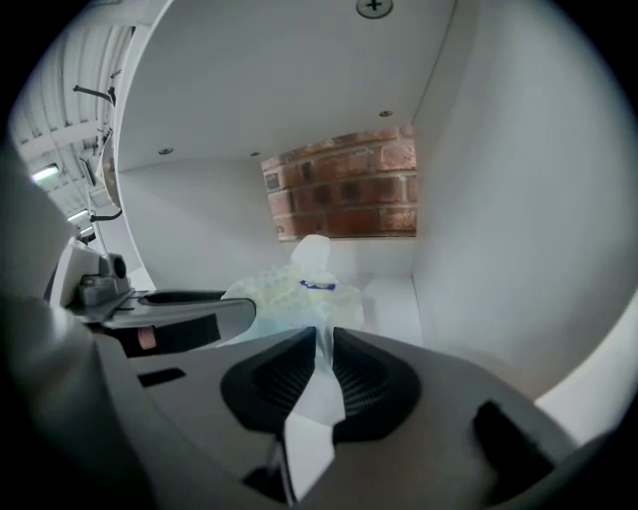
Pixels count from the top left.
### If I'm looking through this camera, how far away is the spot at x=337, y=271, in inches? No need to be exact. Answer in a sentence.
I'd estimate 11in.

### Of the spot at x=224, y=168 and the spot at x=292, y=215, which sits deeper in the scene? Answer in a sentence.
That's the spot at x=292, y=215.

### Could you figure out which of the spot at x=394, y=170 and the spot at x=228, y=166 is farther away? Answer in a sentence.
The spot at x=394, y=170 is further.

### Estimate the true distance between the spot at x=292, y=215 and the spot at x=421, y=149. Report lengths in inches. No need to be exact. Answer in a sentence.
It comes to 12in.

